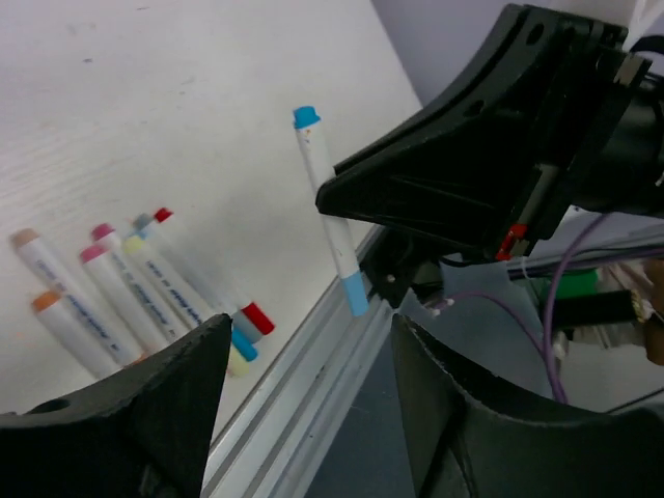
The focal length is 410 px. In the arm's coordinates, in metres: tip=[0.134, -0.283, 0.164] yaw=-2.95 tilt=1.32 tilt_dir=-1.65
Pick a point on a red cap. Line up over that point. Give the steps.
Red cap: pixel (164, 213)
Spot straight below the gripper: (140, 352)
Offset right in the image ≈ -0.002 m
Offset up in the image ≈ 0.092 m
Image right, in the arm's axes = (cos(yaw), sin(yaw)) = (cos(-2.95), sin(-2.95)) = (-0.982, -0.190)
Image up, in the arm's axes = (-sin(yaw), cos(yaw)) = (0.190, -0.982)
Move = offset right * image right + offset up * image up = -0.002 * (-0.982, -0.190) + 0.092 * (0.190, -0.982) = (0.019, -0.090) m
New position = tip + move = (0.134, -0.283) + (0.019, -0.090) = (0.153, -0.373) m
Length of the move = sqrt(0.019^2 + (-0.090)^2) = 0.092 m
Lined up before the move (within 0.02 m)? 0.092 >= 0.02, so no
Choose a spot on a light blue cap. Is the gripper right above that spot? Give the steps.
Light blue cap: pixel (354, 285)
Spot straight below the gripper: (140, 352)
Offset right in the image ≈ 0.060 m
Offset up in the image ≈ 0.031 m
Image right, in the arm's axes = (cos(yaw), sin(yaw)) = (cos(-2.95), sin(-2.95)) = (-0.982, -0.190)
Image up, in the arm's axes = (-sin(yaw), cos(yaw)) = (0.190, -0.982)
Move = offset right * image right + offset up * image up = 0.060 * (-0.982, -0.190) + 0.031 * (0.190, -0.982) = (-0.053, -0.042) m
New position = tip + move = (0.134, -0.283) + (-0.053, -0.042) = (0.081, -0.325) m
Length of the move = sqrt((-0.053)^2 + (-0.042)^2) = 0.068 m
Lined up (within 0.02 m)? 0.068 >= 0.02, so no
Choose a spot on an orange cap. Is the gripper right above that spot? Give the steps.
Orange cap: pixel (49, 298)
Spot straight below the gripper: (140, 352)
Offset right in the image ≈ -0.056 m
Offset up in the image ≈ 0.023 m
Image right, in the arm's axes = (cos(yaw), sin(yaw)) = (cos(-2.95), sin(-2.95)) = (-0.982, -0.190)
Image up, in the arm's axes = (-sin(yaw), cos(yaw)) = (0.190, -0.982)
Move = offset right * image right + offset up * image up = -0.056 * (-0.982, -0.190) + 0.023 * (0.190, -0.982) = (0.059, -0.012) m
New position = tip + move = (0.134, -0.283) + (0.059, -0.012) = (0.193, -0.295) m
Length of the move = sqrt(0.059^2 + (-0.012)^2) = 0.060 m
Lined up (within 0.02 m)? 0.060 >= 0.02, so no
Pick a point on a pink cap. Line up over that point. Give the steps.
Pink cap: pixel (95, 249)
Spot straight below the gripper: (140, 352)
Offset right in the image ≈ -0.038 m
Offset up in the image ≈ 0.056 m
Image right, in the arm's axes = (cos(yaw), sin(yaw)) = (cos(-2.95), sin(-2.95)) = (-0.982, -0.190)
Image up, in the arm's axes = (-sin(yaw), cos(yaw)) = (0.190, -0.982)
Move = offset right * image right + offset up * image up = -0.038 * (-0.982, -0.190) + 0.056 * (0.190, -0.982) = (0.048, -0.048) m
New position = tip + move = (0.134, -0.283) + (0.048, -0.048) = (0.182, -0.331) m
Length of the move = sqrt(0.048^2 + (-0.048)^2) = 0.068 m
Lined up before the move (within 0.02 m)? 0.068 >= 0.02, so no
